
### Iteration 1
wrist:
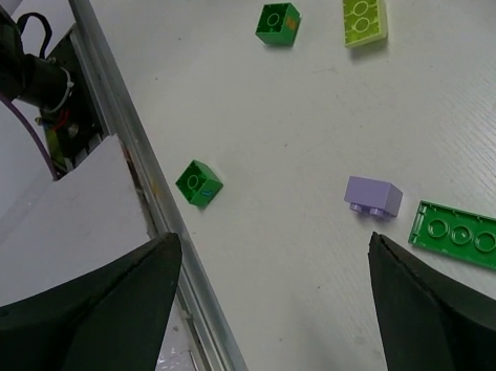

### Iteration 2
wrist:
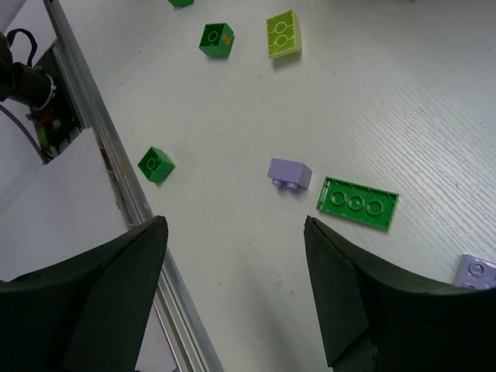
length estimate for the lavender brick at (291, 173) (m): 0.040
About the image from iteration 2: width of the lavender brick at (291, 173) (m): 0.025
